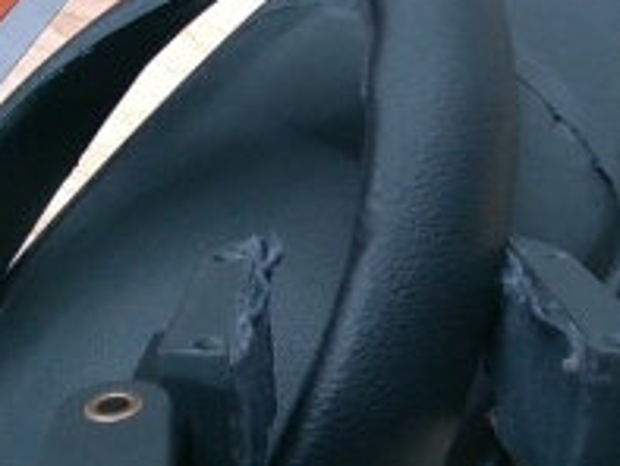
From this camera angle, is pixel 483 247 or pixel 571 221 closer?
pixel 483 247

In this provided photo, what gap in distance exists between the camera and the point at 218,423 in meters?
0.071

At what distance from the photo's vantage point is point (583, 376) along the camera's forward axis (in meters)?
0.069

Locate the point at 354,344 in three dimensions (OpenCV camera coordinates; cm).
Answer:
(0.5, 1.3, 7.6)

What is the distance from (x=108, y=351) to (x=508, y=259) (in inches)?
3.39

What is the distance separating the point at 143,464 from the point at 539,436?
0.045 meters

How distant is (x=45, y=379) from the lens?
14.1 cm

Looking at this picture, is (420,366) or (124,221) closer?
(420,366)

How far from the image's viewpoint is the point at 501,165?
0.085m

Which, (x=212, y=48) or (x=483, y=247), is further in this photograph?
(x=212, y=48)

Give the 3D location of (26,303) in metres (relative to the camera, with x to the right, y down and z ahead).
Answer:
(-0.066, 0.017, 0.160)

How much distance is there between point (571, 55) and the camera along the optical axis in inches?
5.56

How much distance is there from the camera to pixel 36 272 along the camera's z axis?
164mm

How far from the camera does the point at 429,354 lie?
0.078 m

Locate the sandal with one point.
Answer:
(291, 272)

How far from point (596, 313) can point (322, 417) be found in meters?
0.032

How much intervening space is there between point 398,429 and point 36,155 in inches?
4.80

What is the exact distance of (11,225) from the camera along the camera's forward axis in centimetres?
16.4
